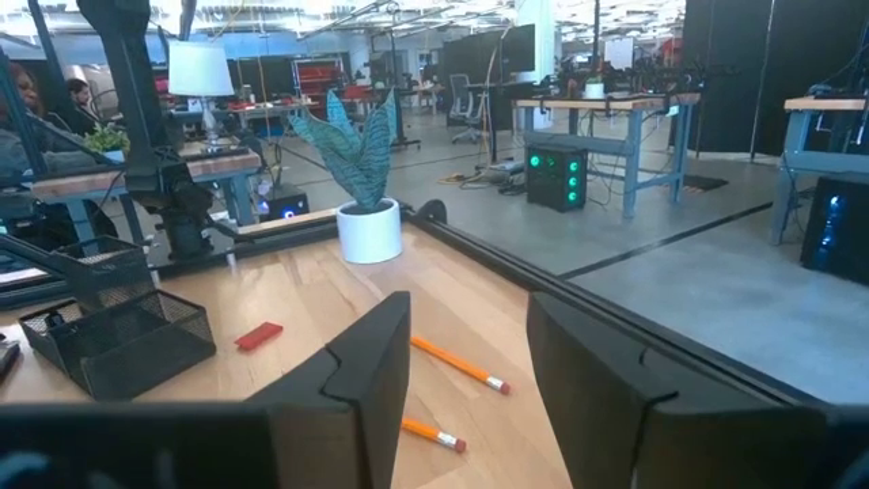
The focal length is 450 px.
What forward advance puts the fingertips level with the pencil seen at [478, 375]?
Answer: 230 mm
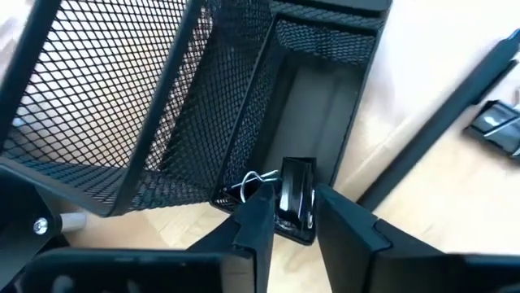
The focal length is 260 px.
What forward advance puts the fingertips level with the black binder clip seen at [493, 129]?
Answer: 33 mm
